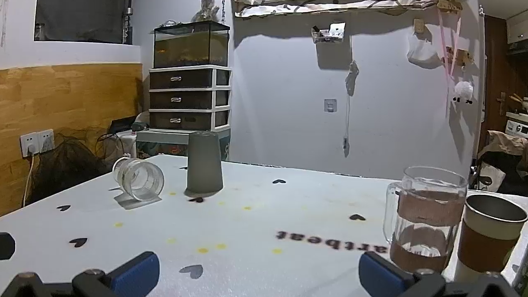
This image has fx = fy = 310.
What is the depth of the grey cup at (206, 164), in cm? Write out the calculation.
Physical span ≈ 6.8 cm
Opposite edges: (187, 164), (221, 164)
Span in the image = 221 − 187 = 34 px
Distance from the camera = focal length × physical span ÷ span in the image = 310 × 6.8 ÷ 34 = 62.0 cm
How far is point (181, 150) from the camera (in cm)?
122.9
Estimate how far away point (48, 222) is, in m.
0.45
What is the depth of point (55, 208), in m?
0.50
